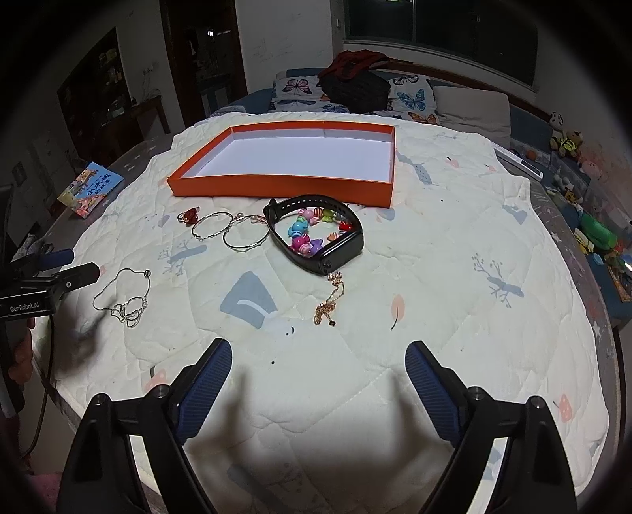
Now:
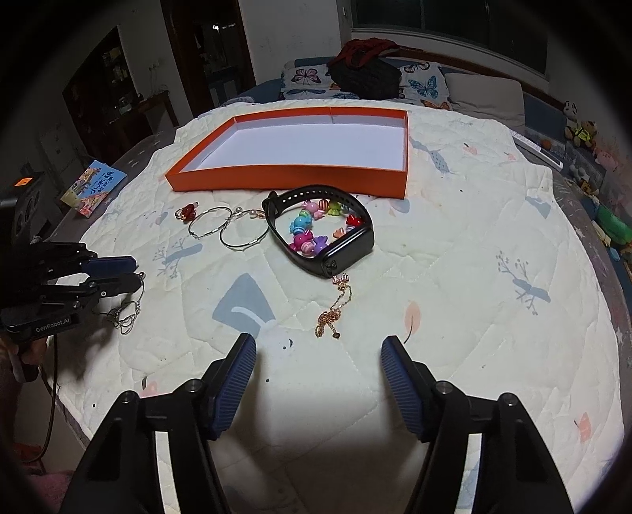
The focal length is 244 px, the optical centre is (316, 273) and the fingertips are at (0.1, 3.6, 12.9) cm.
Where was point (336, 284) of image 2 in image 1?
[330, 280]
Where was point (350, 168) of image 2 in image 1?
[342, 180]
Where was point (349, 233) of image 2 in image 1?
[342, 236]
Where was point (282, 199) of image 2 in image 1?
[281, 206]
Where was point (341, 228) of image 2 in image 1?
[334, 233]
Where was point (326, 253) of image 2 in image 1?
[321, 254]
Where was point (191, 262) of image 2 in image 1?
[197, 261]
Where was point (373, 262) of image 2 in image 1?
[363, 262]
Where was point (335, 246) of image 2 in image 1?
[329, 248]
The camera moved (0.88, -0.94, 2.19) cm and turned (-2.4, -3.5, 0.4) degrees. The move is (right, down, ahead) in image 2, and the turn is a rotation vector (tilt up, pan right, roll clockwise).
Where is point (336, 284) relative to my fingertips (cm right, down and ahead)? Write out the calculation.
Same point in image 1: (330, 280)
Lens distortion: small
Without the rotation = (330, 280) rotated by (2.4, 3.5, -0.4) degrees = (345, 270)
Parallax in y = 270 − 284 = -14 px
Pixels from centre = 270 − 273 = -3 px
Depth = (focal length × move down − pixels from centre × move ahead) / parallax = (244 × (-0.94) − (-3) × 2.19) / (-14) = (-229.36 − (-6.57)) / (-14) = -222.79 / (-14) = 15.9 cm
Right of the camera = (x − centre x) × depth / focal length = (336 − 316) × 15.9 / 244 = 1.3 cm
Down from the camera = (y − centre y) × depth / focal length = (284 − 273) × 15.9 / 244 = 0.7 cm
From the fingertips = (right, down, depth) − fingertips = (1.3, 0.7, 15.9) − (0.1, 3.6, 12.9) = (1.2, -2.9, 3.0) cm
Between the fingers? no
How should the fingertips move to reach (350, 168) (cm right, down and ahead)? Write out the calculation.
Same point in image 1: (342, 180)
Lens distortion: small
Without the rotation = (342, 180) rotated by (2.4, 3.5, -0.4) degrees = (357, 167)
Parallax in x = 357 − 350 = 7 px, too small to triangulate
Estimated depth ≈ 18.4 cm
Right of the camera ≈ 2.8 cm
Down from the camera ≈ -8.5 cm
From the fingertips = (right, down, depth) − fingertips = (2.8, -8.5, 18.4) − (0.1, 3.6, 12.9) = (2.7, -12.1, 5.5) cm
Between the fingers? no
